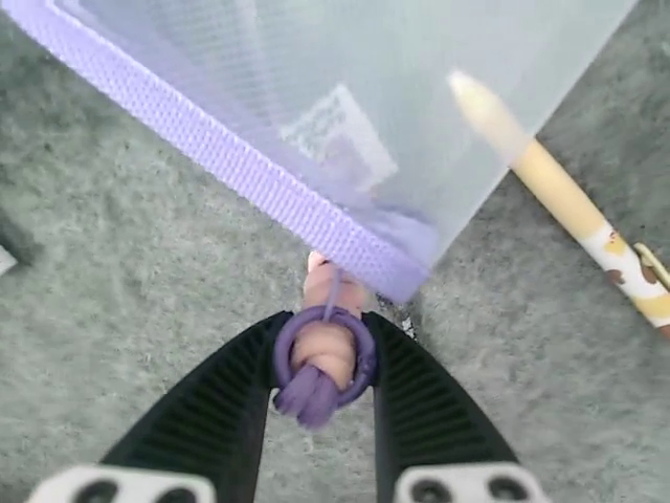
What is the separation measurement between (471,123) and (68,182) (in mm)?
131

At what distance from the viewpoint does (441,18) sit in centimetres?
13.2

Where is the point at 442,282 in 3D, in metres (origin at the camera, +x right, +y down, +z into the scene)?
(0.035, 0.011, 0.170)

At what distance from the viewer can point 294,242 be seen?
0.17 metres

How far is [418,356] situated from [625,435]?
0.15 m

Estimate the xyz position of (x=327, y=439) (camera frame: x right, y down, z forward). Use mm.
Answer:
(-8, 82, 208)

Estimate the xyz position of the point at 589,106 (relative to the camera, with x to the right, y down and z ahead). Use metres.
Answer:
(0.073, -0.044, 0.142)

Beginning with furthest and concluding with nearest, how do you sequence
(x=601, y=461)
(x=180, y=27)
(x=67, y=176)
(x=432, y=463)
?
(x=601, y=461) → (x=67, y=176) → (x=180, y=27) → (x=432, y=463)

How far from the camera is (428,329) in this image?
0.589 feet

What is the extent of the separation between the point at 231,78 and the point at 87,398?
148 millimetres

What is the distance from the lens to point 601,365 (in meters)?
0.18

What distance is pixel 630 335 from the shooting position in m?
0.18

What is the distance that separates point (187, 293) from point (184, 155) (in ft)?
0.17

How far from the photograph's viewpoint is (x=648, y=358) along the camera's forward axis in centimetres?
18.3

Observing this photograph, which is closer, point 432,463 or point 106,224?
point 432,463

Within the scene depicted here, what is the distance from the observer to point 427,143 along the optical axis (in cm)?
14.8

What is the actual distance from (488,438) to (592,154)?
0.10m

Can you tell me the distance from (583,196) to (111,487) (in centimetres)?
14.6

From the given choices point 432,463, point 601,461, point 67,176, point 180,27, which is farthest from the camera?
point 601,461

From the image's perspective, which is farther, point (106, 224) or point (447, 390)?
point (106, 224)

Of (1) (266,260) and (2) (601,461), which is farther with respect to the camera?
(2) (601,461)

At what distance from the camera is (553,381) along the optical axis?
189mm

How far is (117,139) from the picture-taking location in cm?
15.0
